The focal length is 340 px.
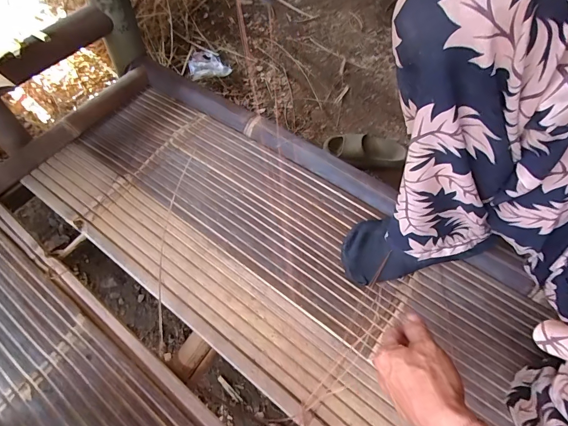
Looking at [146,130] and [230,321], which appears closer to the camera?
[230,321]

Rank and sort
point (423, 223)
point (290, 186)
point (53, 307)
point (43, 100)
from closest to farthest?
point (423, 223)
point (53, 307)
point (290, 186)
point (43, 100)

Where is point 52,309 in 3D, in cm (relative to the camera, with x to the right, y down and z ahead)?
(-32.6, 13.5, 46.4)

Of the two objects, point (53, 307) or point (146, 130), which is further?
point (146, 130)

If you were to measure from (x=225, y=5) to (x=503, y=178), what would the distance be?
4.721 ft

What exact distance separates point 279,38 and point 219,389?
1.23 m

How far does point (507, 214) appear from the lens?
1.205ft

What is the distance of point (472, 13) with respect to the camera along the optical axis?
0.19m

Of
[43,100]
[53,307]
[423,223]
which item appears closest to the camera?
[423,223]

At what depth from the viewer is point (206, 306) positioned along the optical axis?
0.48 meters

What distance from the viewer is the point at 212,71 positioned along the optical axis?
1142mm

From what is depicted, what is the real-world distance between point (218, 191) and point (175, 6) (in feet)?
3.48

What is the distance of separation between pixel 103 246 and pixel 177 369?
21.5cm

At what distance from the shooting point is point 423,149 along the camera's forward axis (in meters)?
0.30

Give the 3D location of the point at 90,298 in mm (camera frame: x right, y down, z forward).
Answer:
(-277, 122, 474)

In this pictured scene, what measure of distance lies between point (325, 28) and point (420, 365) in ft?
4.45

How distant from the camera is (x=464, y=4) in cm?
19.2

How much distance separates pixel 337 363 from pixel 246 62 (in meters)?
1.11

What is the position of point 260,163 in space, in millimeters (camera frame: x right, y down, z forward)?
(-45, -93, 623)

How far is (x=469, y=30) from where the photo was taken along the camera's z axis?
19.9 cm

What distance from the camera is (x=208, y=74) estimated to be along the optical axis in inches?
44.81

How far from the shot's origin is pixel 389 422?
439 millimetres
